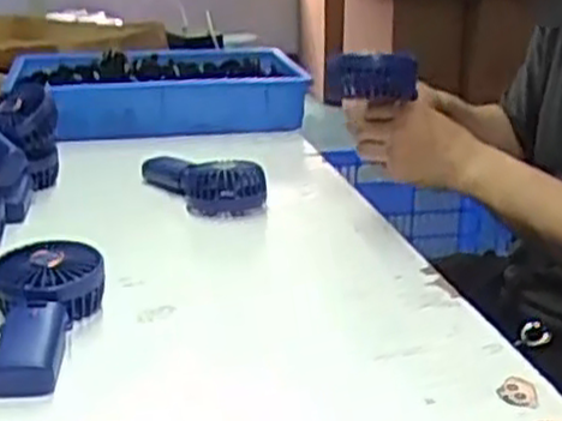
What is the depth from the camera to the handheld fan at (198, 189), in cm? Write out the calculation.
Edges: (144, 181), (267, 187)
True size across the view ≈ 14.5 cm
Apparent size = √((267 - 144)² + (187 - 181)²) = 123 px
Focal length ≈ 890 px
Depth = focal length · true size / apparent size = 890 · 14.5 / 123 = 104.9 cm
